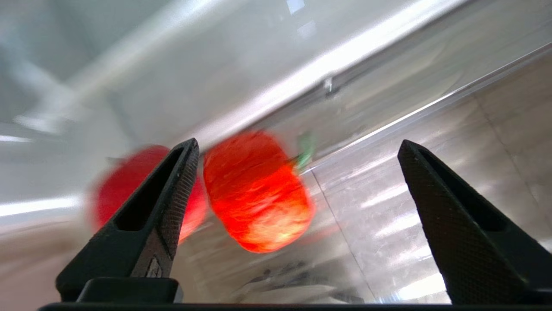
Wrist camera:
Operator: which is deeper the surface at (x=237, y=38) or the surface at (x=283, y=132)
Robot: surface at (x=283, y=132)
Operator: How far does the surface at (x=472, y=58) lie from the point of view of this shot? In m, please. Just the number.
Robot: 0.251
Operator: What depth would a depth sensor at the camera report for the surface at (x=233, y=50)? In m, please. Just the number.
Robot: 0.239
Operator: Give me the depth of the surface at (x=370, y=109). In m, please. Just the number.
Robot: 0.273
Operator: What distance is the surface at (x=499, y=23) from the camera at? In m, please. Just the number.
Robot: 0.245
Operator: Compute the depth of the surface at (x=445, y=50) in camera coordinates. In m, please. Just the number.
Robot: 0.255
Operator: Estimate the real-world distance between the surface at (x=445, y=50) and the surface at (x=283, y=132). In m, please. Just the number.
Robot: 0.170
Operator: What is the distance between the surface at (x=499, y=23) and the surface at (x=370, y=109), measured point to point? In m, please. Just the number.
Robot: 0.132
